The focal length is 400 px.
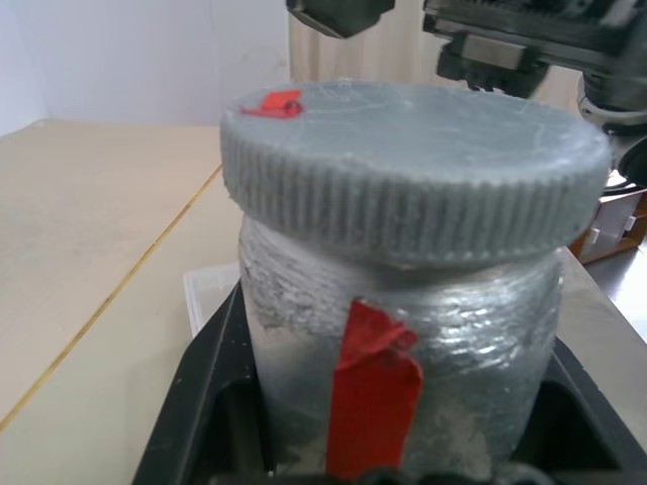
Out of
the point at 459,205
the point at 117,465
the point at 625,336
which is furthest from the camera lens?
the point at 625,336

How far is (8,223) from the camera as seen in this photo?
0.375 m

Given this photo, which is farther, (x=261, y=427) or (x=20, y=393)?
(x=20, y=393)

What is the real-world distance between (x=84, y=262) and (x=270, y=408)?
1.025 ft

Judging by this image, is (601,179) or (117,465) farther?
(117,465)

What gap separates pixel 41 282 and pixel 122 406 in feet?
0.494

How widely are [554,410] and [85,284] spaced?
0.312 metres

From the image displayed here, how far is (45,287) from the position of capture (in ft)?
0.948

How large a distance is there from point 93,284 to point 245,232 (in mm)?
277

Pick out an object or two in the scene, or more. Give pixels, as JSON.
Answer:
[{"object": "red strip", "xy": [375, 380]}]

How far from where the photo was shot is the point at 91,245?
0.338 metres

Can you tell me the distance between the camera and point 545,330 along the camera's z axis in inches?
2.40

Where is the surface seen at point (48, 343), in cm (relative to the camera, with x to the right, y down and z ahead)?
(-17.0, 6.1, 24.3)

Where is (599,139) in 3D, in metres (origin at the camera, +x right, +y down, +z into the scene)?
(0.043, -0.016, 0.061)

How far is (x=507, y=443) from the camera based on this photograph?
0.209ft

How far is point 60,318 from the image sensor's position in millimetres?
260

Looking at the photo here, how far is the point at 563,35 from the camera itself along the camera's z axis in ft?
0.302

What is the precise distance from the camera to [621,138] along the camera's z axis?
0.992ft
